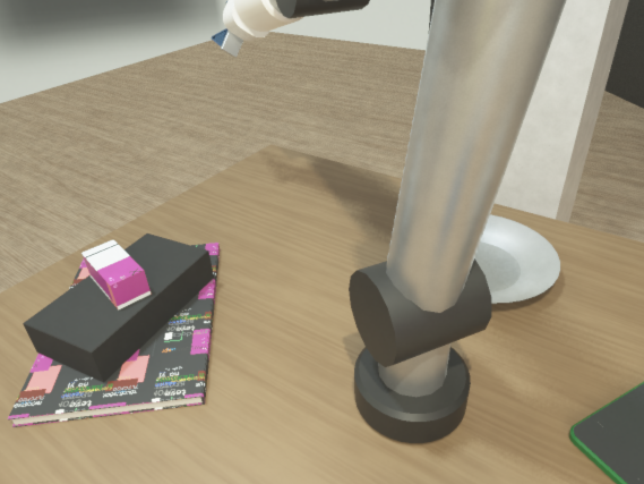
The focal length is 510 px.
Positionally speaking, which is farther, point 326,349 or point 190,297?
point 190,297

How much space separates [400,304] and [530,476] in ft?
0.566

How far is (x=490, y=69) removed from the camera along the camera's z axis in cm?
22.2

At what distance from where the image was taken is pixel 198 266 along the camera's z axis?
54.1 cm

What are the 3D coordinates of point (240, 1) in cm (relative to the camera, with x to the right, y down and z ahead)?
(-9.2, -27.2, 57.4)

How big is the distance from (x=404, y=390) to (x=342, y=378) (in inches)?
3.13

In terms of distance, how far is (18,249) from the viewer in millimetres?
2359

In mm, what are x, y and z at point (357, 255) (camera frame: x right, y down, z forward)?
(43, 17, 616)

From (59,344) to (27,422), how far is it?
0.067 metres

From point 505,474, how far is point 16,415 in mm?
398

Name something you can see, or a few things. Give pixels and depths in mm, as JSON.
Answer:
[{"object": "box", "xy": [112, 331], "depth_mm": 451}]

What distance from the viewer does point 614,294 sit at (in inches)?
21.22

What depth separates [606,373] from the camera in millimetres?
453

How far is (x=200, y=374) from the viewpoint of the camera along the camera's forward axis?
45.7 centimetres

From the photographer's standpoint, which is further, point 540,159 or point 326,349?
point 540,159

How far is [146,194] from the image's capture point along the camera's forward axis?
2.757 metres

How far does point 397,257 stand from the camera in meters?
0.327

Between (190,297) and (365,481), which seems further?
(190,297)
